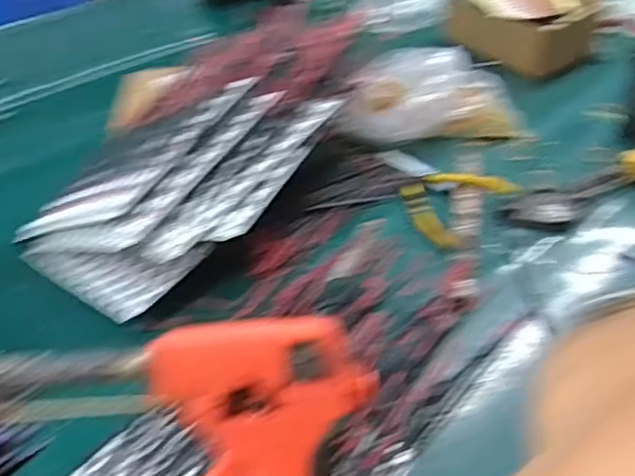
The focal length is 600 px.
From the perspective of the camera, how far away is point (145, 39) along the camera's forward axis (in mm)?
1148

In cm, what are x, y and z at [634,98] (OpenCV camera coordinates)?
(41.0, -18.0, 72.5)

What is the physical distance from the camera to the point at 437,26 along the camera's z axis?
96.0cm

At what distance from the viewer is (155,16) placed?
1197 millimetres

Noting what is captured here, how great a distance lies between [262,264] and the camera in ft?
2.09

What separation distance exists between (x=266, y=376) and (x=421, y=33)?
833mm

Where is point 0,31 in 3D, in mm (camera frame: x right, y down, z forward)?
(-561, -371, 1126)

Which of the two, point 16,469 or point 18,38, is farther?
point 18,38

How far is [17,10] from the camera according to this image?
2.02 meters

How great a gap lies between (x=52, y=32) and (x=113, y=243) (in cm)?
75.2

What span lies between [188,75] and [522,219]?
0.49 m

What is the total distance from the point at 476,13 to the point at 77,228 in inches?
24.28

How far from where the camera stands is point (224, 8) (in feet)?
3.92

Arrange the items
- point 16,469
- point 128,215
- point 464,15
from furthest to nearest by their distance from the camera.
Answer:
point 464,15 > point 128,215 > point 16,469

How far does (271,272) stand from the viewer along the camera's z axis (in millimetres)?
633

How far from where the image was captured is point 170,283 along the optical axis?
1.972 feet

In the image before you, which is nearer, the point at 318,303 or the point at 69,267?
the point at 318,303

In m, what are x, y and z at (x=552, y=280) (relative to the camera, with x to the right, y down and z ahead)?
(0.233, 0.043, 0.575)

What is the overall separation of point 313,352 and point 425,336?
0.28 metres

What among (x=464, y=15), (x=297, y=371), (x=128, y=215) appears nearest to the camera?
(x=297, y=371)

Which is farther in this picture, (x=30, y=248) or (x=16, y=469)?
(x=30, y=248)

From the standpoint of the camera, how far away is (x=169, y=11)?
120.3cm

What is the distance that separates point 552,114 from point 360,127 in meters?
0.31
